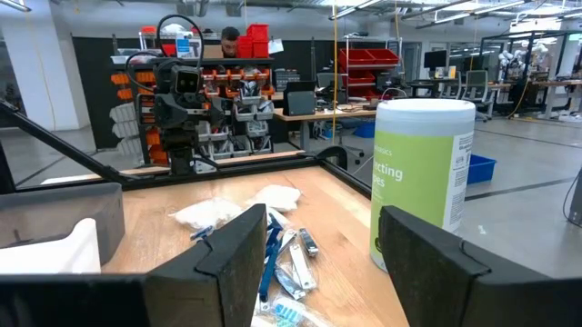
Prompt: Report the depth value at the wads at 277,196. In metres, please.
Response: 0.571 m

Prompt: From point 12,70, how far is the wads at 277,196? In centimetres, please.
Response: 516.2 cm

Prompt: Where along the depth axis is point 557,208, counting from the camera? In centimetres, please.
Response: 227.3 cm

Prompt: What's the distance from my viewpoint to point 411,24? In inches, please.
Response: 218.6 in

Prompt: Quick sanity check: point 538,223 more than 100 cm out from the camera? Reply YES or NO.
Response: YES

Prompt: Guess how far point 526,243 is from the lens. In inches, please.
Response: 72.8 in

